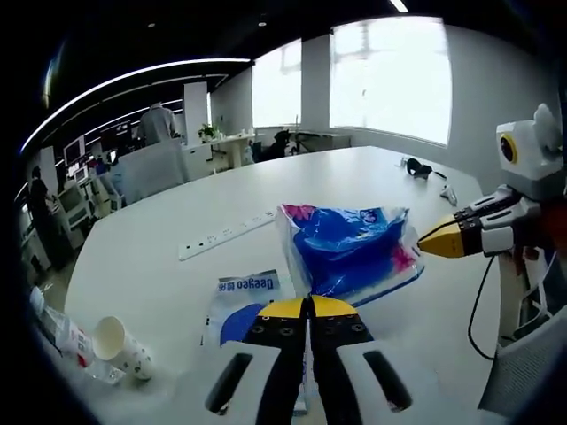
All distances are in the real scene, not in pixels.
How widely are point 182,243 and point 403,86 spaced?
98.92 inches

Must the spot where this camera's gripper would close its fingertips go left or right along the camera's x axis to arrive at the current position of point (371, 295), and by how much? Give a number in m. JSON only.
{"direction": "right", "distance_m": 0.059}

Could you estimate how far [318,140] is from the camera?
2.420m

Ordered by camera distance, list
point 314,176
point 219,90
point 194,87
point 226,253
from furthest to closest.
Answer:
point 219,90
point 194,87
point 314,176
point 226,253

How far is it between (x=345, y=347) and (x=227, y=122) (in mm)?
5923

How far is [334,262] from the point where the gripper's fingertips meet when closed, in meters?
0.035

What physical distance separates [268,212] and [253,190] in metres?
0.185

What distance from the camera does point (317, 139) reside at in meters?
2.433

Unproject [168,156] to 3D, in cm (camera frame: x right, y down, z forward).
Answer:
(-81.1, -38.0, 89.3)

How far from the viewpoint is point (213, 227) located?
1.467ft

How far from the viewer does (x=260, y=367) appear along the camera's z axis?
0.158 feet

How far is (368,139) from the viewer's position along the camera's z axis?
219.4cm

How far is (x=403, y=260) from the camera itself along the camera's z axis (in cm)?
15.8

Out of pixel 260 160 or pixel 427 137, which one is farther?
pixel 260 160

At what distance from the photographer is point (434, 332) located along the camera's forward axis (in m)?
0.186

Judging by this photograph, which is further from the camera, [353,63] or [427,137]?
[353,63]

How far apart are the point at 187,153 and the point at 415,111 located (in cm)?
314.1

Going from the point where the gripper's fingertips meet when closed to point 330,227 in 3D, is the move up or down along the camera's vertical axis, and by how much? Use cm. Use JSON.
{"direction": "up", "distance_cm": 4.2}

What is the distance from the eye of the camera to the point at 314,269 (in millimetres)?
133

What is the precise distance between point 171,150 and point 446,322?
4.514ft

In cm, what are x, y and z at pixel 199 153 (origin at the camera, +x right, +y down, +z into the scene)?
(-158.1, -100.8, 249.4)

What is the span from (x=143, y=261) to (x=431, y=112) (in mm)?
2519

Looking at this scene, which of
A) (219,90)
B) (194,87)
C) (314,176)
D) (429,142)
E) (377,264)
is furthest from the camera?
(219,90)

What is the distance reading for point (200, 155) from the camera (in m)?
2.515

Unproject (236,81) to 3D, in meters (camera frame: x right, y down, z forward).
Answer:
(-1.765, -3.697, 3.871)

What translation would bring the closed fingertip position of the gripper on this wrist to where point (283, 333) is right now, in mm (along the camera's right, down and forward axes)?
(-6, 2, -51)

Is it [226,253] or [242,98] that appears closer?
[226,253]
